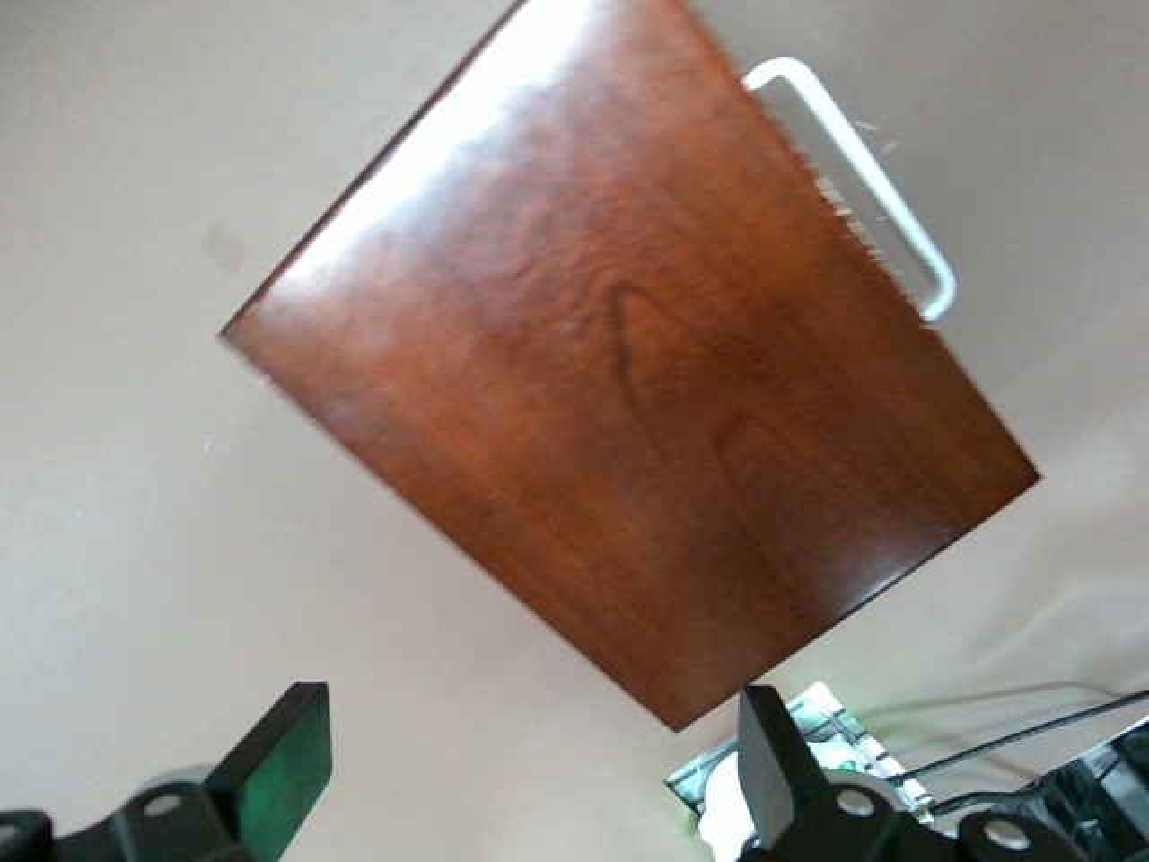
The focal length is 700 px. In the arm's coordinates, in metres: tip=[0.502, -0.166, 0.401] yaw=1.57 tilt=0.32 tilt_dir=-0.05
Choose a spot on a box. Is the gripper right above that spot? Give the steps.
Box: pixel (629, 340)
Where the gripper would land: (564, 405)
Error right in the image ≈ 0.032 m
Error up in the image ≈ 0.032 m
Image right, in the arm's axes = (cos(yaw), sin(yaw)) = (cos(1.57), sin(1.57)) = (0.001, 1.000)
Image up, in the arm's axes = (-sin(yaw), cos(yaw)) = (-1.000, 0.001)
Move = error right · image right + error up · image up = 0.032 · (0.001, 1.000) + 0.032 · (-1.000, 0.001) = (-0.032, 0.032) m
Goal = tip + move = (0.502, -0.166) + (-0.032, 0.032) = (0.470, -0.134) m
Length of the move = √((-0.032)² + 0.032²) = 0.045 m
Lined up (within 0.02 m)? 0.045 ≥ 0.02, so no
